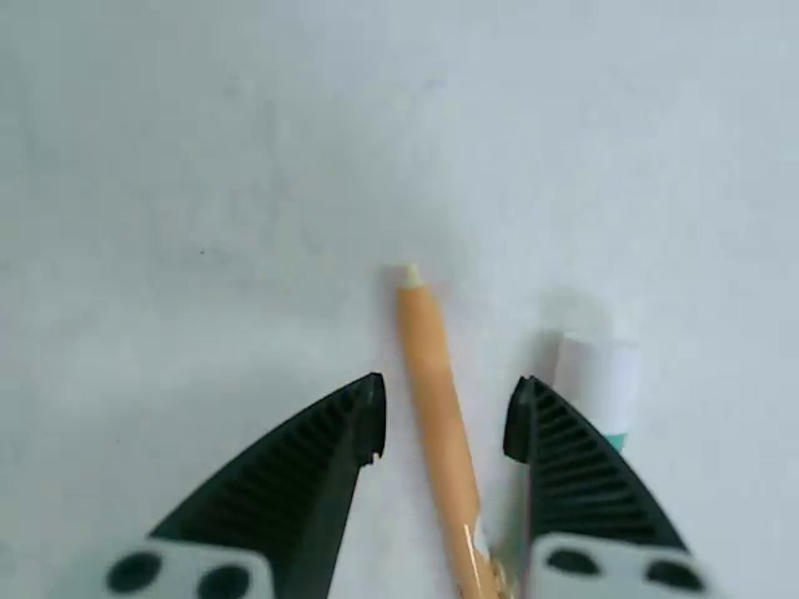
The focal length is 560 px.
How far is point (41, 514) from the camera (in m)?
0.152
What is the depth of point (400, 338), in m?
0.158
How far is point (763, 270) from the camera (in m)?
0.172
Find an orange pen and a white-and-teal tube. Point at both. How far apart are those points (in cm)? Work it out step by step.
Orange pen: at (431, 362), depth ≈ 15.6 cm
White-and-teal tube: at (598, 376), depth ≈ 15.8 cm
Difference in the image plane ≈ 4.7 cm
Depth difference = 15.8 - 15.6 = 0.2 cm
Distance = √(difference in the image plane² + depth difference²) = √(4.7² + 0.2²) = 4.7 cm
